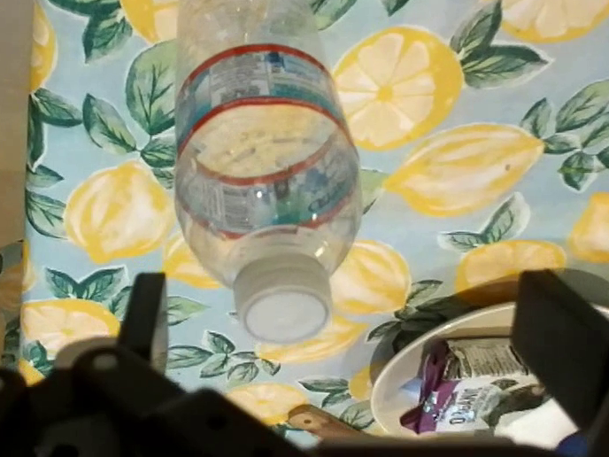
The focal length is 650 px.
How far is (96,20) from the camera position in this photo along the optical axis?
313 millimetres

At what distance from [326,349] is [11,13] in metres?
0.88

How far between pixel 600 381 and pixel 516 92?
10.82 inches

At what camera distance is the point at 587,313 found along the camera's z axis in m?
0.14

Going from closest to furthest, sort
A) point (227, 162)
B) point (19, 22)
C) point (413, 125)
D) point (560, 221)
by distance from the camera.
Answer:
point (227, 162), point (413, 125), point (560, 221), point (19, 22)

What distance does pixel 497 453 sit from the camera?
9.9cm

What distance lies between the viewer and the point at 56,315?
467 millimetres

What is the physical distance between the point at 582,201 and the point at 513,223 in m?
0.04

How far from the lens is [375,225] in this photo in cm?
44.3

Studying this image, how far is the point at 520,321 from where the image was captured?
0.553 feet

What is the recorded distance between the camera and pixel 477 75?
36.9 cm

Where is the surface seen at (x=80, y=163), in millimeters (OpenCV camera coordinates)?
(-133, -39, 372)

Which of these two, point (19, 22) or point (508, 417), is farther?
point (19, 22)

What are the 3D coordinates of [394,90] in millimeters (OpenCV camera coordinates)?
(49, -77, 368)

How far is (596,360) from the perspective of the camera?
135 mm

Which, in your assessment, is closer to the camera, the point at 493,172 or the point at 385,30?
the point at 385,30

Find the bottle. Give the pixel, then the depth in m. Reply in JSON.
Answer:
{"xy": [267, 149], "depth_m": 0.205}

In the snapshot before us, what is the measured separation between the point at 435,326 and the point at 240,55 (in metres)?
0.35
